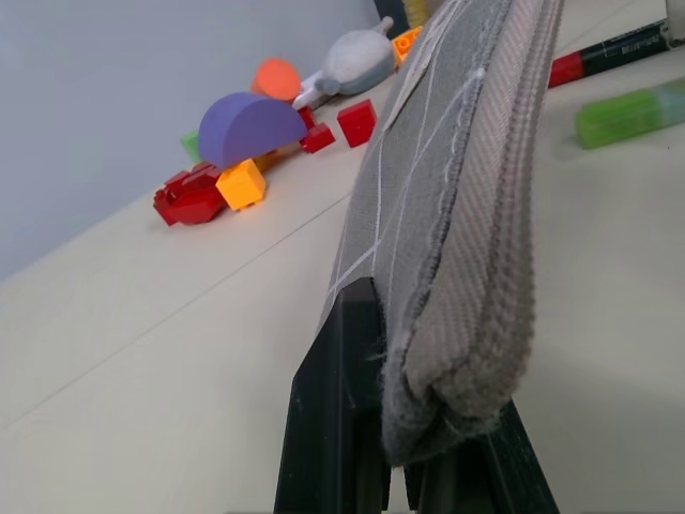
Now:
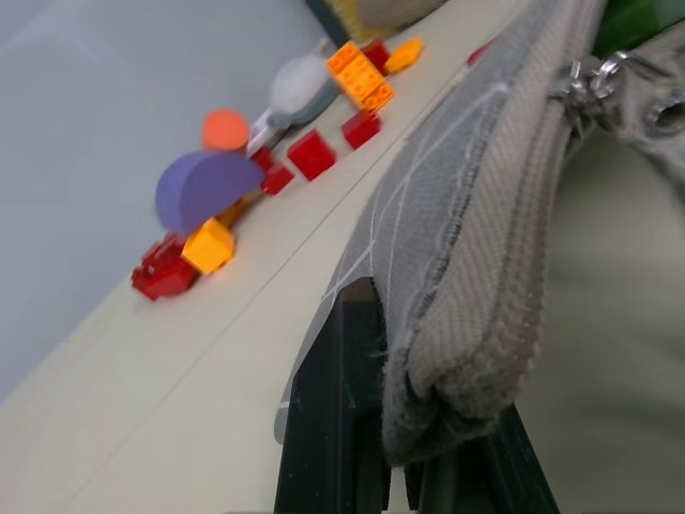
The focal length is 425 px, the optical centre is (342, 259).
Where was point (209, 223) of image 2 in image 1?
[247, 162]
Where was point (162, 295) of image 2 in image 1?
[181, 221]
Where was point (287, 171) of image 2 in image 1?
[330, 134]
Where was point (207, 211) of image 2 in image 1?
[246, 151]
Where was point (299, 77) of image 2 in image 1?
[357, 49]
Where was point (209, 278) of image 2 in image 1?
[234, 215]
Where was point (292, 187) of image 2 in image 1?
[331, 150]
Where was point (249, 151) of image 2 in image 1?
[294, 107]
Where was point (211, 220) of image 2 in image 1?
[249, 160]
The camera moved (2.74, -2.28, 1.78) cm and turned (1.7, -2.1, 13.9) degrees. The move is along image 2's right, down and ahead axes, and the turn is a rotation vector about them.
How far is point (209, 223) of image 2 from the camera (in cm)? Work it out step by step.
In image 1: (247, 162)
Lens distortion: small
Without the rotation = (247, 162) rotated by (-1.7, 2.1, -13.9) degrees = (245, 199)
Shift in x = 245 - 209 = 36 px
Pixels from centre = 245 - 342 = -97 px
Depth = (focal length * move right - pixels from centre * move ahead) / shift = (425 * 2.74 - (-97) * 1.78) / 36 = (1164.5 - (-172.66)) / 36 = 1337.16 / 36 = 37.1 cm
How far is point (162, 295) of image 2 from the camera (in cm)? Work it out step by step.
In image 1: (181, 221)
Lens distortion: small
Without the rotation = (181, 221) rotated by (-1.7, 2.1, -13.9) degrees = (196, 271)
Shift in x = 196 - 162 = 34 px
Pixels from centre = 196 - 342 = -146 px
Depth = (focal length * move right - pixels from centre * move ahead) / shift = (425 * 2.74 - (-146) * 1.78) / 34 = (1164.5 - (-259.88)) / 34 = 1424.38 / 34 = 41.9 cm
